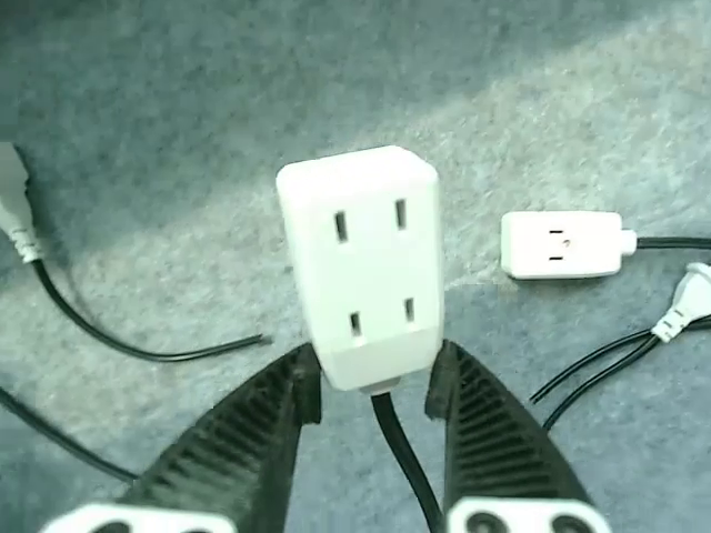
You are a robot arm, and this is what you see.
How far away does the loose plug seen at column 680, row 303 sit from the point where this was shot?
(A) 24.1 cm
(B) 48.1 cm
Answer:
A
Depth reading at the single outlet seen at column 561, row 245?
(A) 61.1 cm
(B) 37.1 cm
(C) 22.5 cm
Answer:
C
Where along the depth axis is the spot at column 541, row 92, counting from the camera?
(A) 45.3 cm
(B) 23.5 cm
Answer:
B
Depth of the edge plug seen at column 9, row 200 from the viewer?
(A) 10.4 cm
(B) 22.9 cm
Answer:
B
